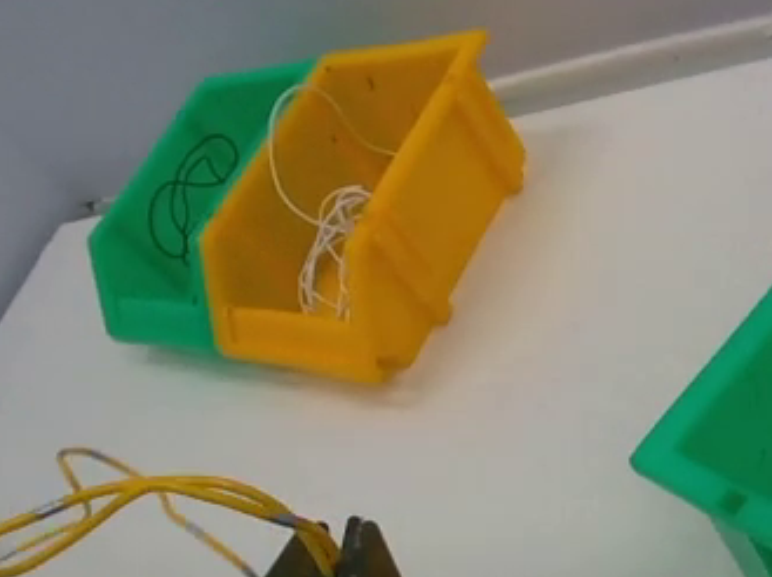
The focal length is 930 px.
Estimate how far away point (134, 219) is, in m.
0.59
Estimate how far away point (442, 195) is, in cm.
45.8
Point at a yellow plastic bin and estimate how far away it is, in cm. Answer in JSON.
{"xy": [334, 139], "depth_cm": 54.1}
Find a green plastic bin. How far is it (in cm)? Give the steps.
Pixel: (146, 261)
Endpoints: (135, 340), (229, 72)
Span in pixels = √((229 - 135)² + (340 - 72)²) = 284 px
True span ≈ 18.3 cm
Depth = focal length × true span / span in pixels = 930 × 18.3 / 284 = 59.9 cm
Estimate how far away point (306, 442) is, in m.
0.48
